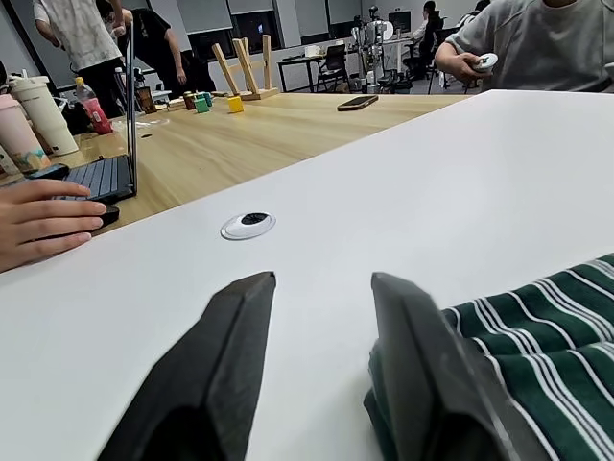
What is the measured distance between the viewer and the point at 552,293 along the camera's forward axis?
159mm

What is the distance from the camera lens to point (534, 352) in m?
0.133

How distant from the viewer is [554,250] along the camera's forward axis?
204 millimetres

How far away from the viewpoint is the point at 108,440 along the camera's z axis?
0.049m

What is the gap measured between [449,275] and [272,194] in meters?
0.225

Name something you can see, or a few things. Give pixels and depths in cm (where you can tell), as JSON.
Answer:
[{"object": "pale lidded tumbler", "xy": [43, 110], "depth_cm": 78.6}, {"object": "wooden table", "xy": [250, 134]}, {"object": "pink tumbler", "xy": [14, 140], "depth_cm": 67.4}]

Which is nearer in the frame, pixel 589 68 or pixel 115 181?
pixel 115 181

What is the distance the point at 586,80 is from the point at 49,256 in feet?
4.252

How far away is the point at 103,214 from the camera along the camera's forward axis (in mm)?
364

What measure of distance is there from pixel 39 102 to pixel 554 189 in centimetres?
114.1

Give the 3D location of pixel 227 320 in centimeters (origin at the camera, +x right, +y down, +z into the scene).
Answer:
(-2.0, 1.6, 6.6)

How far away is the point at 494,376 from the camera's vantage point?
6.1 centimetres

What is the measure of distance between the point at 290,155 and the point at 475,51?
2.990ft

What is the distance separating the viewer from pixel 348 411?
137mm

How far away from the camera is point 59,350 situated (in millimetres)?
196

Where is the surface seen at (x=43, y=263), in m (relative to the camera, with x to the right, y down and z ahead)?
(-0.278, 0.013, 0.296)

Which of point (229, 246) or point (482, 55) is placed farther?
point (482, 55)

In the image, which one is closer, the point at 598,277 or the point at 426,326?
the point at 426,326
